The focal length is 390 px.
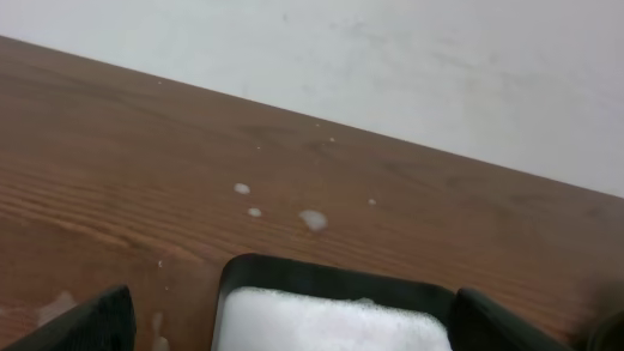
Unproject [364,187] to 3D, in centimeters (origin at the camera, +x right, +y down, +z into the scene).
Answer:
(6.2, 1.4, 47.0)

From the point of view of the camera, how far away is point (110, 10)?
1.652 feet

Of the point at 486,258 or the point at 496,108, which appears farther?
the point at 496,108

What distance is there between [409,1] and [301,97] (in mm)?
193

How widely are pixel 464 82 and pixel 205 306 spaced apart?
0.477 m

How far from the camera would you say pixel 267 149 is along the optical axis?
475 millimetres

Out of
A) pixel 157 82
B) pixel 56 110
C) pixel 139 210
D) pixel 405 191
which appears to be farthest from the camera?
pixel 157 82

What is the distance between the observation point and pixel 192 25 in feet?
1.698

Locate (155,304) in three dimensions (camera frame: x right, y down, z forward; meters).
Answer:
(-0.107, 0.088, 0.261)

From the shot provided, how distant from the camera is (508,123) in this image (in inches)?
23.96

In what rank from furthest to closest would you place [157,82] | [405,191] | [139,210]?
[157,82] → [405,191] → [139,210]

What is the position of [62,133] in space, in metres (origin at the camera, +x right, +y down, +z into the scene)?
(-0.256, -0.043, 0.384)

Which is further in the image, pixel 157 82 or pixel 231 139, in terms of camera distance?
pixel 157 82

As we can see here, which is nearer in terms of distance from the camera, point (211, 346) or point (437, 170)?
point (211, 346)

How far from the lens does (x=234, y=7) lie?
0.507m

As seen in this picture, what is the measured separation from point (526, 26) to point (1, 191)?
62.6cm

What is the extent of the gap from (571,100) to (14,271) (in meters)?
0.699

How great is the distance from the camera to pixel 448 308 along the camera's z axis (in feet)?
1.013

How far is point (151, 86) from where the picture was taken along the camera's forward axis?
0.522 m

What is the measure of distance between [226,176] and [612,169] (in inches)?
24.98

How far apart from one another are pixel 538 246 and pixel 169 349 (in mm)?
431

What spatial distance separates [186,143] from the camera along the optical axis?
17.08 inches

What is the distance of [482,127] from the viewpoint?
0.610 metres
